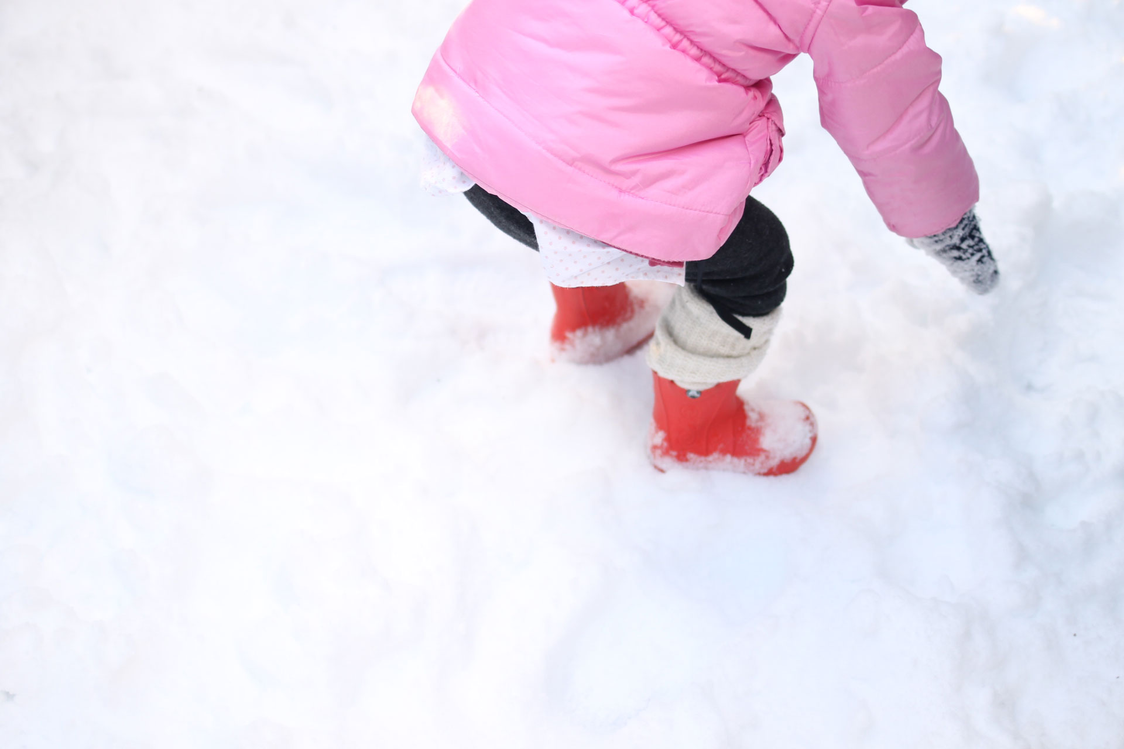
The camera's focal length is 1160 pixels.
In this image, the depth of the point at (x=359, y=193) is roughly 1.5 meters.
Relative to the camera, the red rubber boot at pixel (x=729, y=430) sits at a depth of 1.2 meters.
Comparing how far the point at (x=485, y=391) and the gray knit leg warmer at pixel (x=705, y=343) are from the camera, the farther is the point at (x=485, y=391).
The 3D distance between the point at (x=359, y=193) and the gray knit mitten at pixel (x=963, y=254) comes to 0.7 meters.
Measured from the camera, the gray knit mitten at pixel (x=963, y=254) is 1.1 meters away.
